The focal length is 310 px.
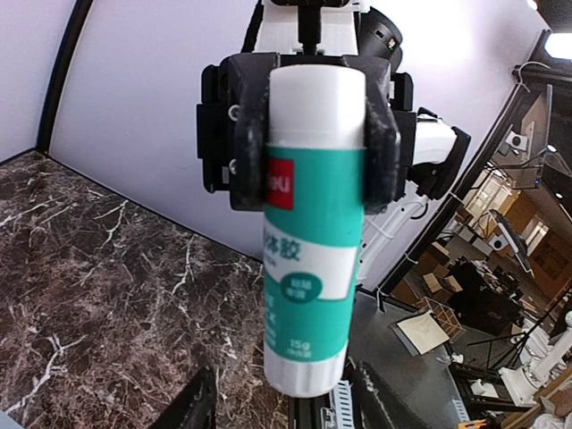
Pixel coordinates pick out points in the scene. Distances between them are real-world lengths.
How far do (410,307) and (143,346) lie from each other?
0.786 metres

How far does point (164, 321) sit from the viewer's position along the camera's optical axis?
1.416 ft

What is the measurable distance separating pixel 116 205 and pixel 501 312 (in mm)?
3848

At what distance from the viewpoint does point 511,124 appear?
0.586 m

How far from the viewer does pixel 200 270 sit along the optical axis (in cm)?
57.7

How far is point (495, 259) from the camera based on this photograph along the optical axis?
3641 millimetres

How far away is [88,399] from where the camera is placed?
0.881 feet

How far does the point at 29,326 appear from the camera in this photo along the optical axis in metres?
0.289

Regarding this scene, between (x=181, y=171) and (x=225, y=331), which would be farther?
(x=181, y=171)

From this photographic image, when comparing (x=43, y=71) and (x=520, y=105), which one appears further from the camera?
(x=520, y=105)

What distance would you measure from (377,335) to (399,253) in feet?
0.752

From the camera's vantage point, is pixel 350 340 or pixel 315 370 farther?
pixel 350 340

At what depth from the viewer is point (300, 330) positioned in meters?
0.067

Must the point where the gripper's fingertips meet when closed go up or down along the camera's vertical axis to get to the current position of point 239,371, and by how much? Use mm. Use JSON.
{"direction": "down", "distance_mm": 182}

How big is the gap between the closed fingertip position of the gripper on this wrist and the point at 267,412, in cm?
36.8

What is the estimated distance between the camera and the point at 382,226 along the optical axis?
1.559 ft

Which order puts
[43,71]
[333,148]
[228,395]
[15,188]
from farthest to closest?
[43,71] > [15,188] > [228,395] > [333,148]

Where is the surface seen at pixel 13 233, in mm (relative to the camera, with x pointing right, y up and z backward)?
(-442, -30, -379)

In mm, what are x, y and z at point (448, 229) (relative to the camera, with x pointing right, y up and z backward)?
(437, -34, -709)

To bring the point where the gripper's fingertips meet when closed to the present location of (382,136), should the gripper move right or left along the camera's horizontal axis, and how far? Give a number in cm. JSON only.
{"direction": "right", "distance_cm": 1.7}

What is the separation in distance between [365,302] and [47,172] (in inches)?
33.17

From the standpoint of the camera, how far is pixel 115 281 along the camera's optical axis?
44.1 cm

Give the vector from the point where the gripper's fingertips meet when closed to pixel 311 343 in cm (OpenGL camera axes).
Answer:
(0.5, 2.4, 2.4)

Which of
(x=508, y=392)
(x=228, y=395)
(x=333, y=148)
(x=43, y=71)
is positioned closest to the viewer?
(x=333, y=148)

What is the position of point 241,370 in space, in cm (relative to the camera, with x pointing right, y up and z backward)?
(-5.6, -23.6, -42.7)

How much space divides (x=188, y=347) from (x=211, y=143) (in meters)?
0.372

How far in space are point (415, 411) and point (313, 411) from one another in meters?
0.251
